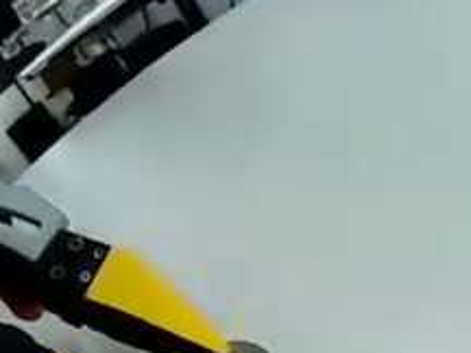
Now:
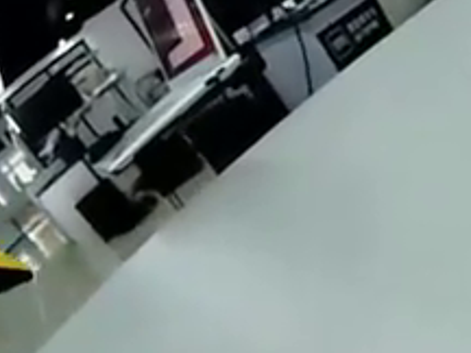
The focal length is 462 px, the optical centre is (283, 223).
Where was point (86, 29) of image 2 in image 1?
out of view
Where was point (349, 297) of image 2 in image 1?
[228, 186]
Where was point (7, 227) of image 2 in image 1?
out of view
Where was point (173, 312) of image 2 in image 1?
[62, 210]
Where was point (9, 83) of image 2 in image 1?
out of view
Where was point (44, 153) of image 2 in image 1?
out of view
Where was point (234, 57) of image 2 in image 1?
out of view
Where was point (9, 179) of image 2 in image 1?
out of view
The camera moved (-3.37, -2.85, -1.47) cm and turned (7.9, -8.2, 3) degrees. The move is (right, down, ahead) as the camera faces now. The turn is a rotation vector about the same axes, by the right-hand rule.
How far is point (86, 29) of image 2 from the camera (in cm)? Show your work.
Same point in image 1: out of view, so can't triangulate
Depth by eye ≈ 421.1 cm
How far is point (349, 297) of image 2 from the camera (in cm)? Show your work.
Same point in image 1: (228, 186)
Lens distortion: small
Corrected for the turn = (228, 186) rotated by (-7.9, 8.2, -3) degrees = (294, 251)
Shift in x = 294 - 349 = -55 px
Pixels from centre = 294 - 283 = 11 px
Depth = (focal length · move right - pixels from centre · move ahead) / shift = (462 · (-3.37) - 11 · (-1.47)) / (-55) = (-1556.94 - (-16.17)) / (-55) = -1540.77 / (-55) = 28.0 cm
